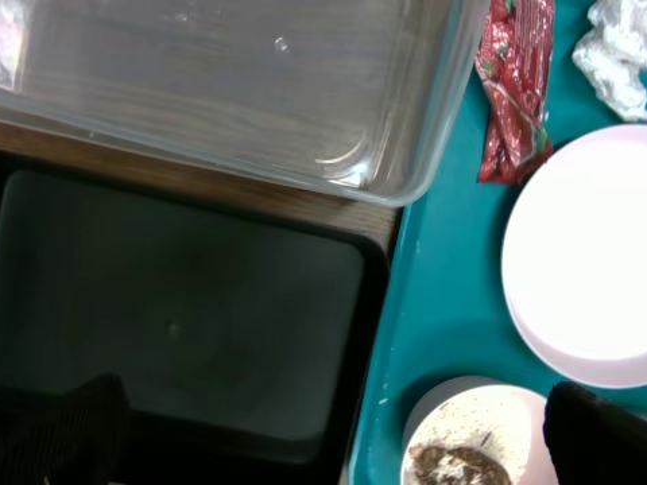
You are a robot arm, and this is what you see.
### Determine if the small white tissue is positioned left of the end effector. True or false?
False

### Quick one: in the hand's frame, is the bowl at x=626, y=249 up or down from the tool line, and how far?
Down: 7.4 cm

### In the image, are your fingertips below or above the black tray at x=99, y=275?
Below

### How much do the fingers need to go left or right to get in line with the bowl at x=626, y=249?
Right: 21.5 cm

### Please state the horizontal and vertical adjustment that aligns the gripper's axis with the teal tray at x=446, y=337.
Right: 8.0 cm, then down: 13.2 cm

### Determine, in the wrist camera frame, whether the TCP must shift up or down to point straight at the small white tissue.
Up

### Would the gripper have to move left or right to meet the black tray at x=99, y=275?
Left

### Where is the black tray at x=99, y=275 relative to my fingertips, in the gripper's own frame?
Left: 16.5 cm, then down: 8.1 cm, then forward: 19.0 cm

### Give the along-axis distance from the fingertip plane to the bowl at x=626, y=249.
Approx. 21.8 cm

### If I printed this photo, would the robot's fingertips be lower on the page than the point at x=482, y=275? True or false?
True

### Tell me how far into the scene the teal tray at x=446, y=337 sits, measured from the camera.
Approx. 32.2 cm

